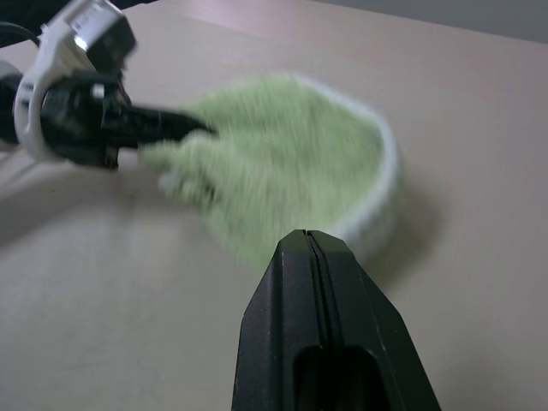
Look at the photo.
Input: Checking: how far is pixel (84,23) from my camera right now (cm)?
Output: 22.7 cm
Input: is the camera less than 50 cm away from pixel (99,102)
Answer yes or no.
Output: yes
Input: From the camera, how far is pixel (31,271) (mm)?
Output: 235 mm
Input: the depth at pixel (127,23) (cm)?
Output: 24.0 cm
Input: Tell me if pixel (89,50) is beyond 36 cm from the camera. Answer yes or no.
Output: no
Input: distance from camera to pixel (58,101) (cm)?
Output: 21.0 cm
